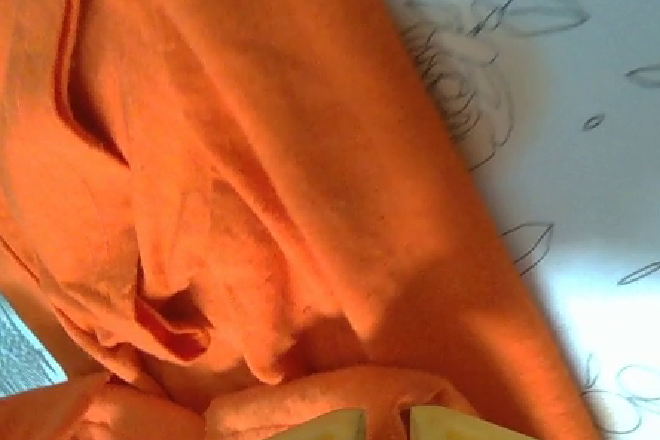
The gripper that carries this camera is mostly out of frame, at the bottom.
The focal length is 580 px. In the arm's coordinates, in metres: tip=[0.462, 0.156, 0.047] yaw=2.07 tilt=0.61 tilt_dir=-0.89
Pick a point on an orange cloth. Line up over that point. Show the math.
Orange cloth: pixel (164, 92)
Going straight down, the gripper lands at: (453, 351)
Error right in the image ≈ -0.064 m
Error up in the image ≈ 0.041 m
Image right, in the arm's axes = (cos(yaw), sin(yaw)) = (cos(2.07), sin(2.07)) = (-0.479, 0.878)
Image up, in the arm's axes = (-sin(yaw), cos(yaw)) = (-0.878, -0.479)
Move = error right · image right + error up · image up = -0.064 · (-0.479, 0.878) + 0.041 · (-0.878, -0.479) = (-0.005, -0.076) m
New position = tip + move = (0.462, 0.156) + (-0.005, -0.076) = (0.457, 0.080) m
Distance to move = √((-0.005)² + (-0.076)²) = 0.076 m
Lined up already (within 0.02 m)? 0.076 ≥ 0.02, so no
